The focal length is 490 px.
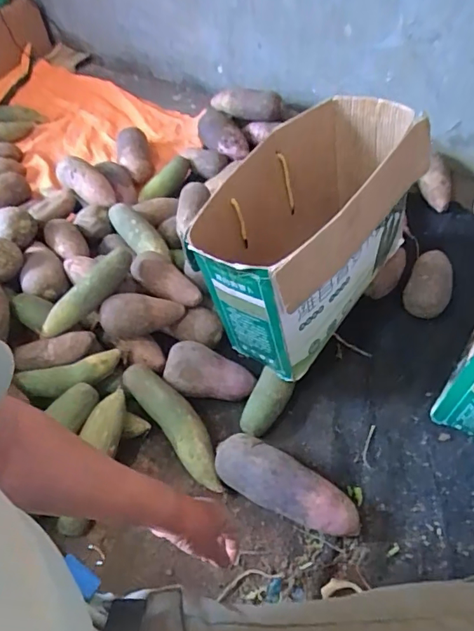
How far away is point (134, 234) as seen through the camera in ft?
2.995

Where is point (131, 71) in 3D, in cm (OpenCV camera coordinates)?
(-27.1, -62.7, 125.6)

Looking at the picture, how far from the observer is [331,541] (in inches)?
27.12

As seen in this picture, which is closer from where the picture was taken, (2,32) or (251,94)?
(251,94)

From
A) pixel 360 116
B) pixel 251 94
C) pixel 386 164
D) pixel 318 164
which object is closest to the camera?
pixel 386 164

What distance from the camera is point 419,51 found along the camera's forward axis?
0.911 metres

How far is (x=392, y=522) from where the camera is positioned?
0.699 metres

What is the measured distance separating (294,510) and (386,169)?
0.478 meters

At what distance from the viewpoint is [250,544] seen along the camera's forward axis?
694 millimetres

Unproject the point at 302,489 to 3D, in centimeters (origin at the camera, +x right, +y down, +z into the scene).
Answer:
(8.8, 23.7, 66.5)

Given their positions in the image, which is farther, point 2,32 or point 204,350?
point 2,32

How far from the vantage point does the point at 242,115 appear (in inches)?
43.04

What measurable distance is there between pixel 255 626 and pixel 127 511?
6.98 inches

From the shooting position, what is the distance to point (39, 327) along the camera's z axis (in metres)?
0.780

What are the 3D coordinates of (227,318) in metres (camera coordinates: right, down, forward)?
(-0.014, 0.004, 0.739)

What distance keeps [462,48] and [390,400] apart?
64.9 cm

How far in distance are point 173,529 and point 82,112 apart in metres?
1.073

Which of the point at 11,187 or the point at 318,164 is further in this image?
the point at 11,187

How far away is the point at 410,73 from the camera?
3.085 ft

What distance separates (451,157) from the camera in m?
1.031

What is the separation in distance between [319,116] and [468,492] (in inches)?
23.60

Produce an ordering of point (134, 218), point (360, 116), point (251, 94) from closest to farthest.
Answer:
point (360, 116), point (134, 218), point (251, 94)

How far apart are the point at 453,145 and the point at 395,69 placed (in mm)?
200
